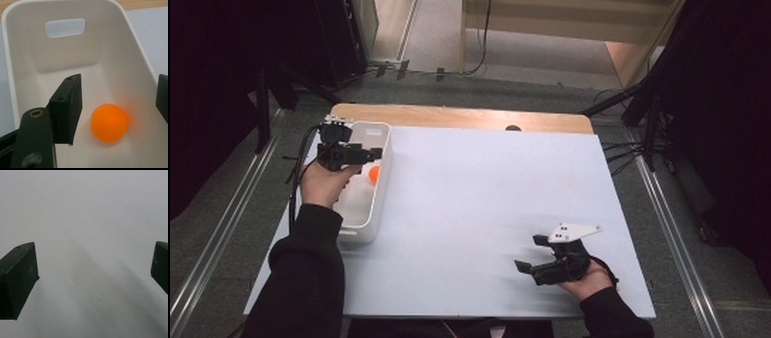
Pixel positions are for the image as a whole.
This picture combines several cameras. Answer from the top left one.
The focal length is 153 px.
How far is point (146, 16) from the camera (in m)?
0.293
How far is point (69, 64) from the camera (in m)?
0.203
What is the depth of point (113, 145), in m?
0.183
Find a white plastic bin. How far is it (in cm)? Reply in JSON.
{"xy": [120, 52], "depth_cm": 15.5}
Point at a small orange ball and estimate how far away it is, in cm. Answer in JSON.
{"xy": [108, 122], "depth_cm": 16.7}
